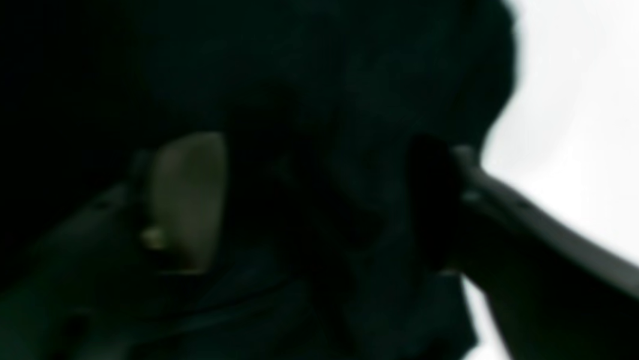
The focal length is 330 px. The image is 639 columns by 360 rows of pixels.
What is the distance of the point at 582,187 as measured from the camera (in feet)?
0.70

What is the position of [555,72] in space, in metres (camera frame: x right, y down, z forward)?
(0.150, -0.068, 0.209)

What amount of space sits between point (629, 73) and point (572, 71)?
40mm

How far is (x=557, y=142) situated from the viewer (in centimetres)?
21.2

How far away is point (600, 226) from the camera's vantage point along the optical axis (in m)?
0.22

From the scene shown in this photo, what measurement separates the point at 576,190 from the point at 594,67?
79 mm

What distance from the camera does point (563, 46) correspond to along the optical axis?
0.682 feet

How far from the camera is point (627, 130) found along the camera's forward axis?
0.706 ft

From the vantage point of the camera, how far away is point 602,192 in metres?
0.21

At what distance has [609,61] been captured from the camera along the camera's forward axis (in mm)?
211

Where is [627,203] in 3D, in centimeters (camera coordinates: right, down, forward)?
(20.1, 1.5, 21.7)

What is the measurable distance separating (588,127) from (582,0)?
80 mm

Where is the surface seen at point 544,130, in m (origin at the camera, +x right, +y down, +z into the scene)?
(0.143, -0.032, 0.211)

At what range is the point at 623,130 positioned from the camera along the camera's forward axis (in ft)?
0.71

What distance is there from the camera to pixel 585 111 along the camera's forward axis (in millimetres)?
212
